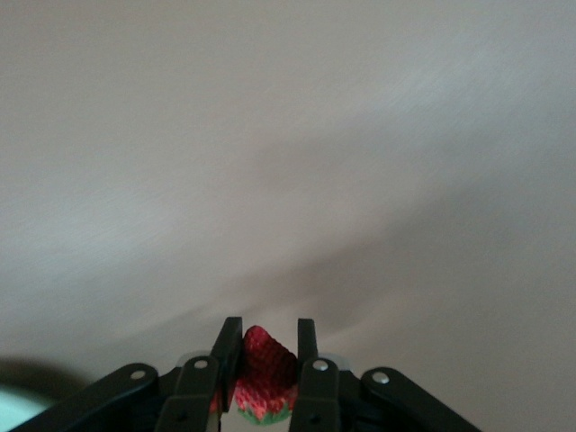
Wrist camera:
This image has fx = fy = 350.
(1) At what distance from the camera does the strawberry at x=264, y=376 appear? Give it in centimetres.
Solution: About 13.7 centimetres.
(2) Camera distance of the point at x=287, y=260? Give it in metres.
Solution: About 0.217 metres.
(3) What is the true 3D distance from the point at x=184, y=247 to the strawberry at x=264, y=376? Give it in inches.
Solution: My estimate is 4.1 inches.
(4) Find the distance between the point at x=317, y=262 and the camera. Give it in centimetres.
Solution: About 21.8 centimetres from the camera.
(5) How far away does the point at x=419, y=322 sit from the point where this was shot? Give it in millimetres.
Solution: That's 225 millimetres.
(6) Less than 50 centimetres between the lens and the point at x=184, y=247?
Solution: Yep
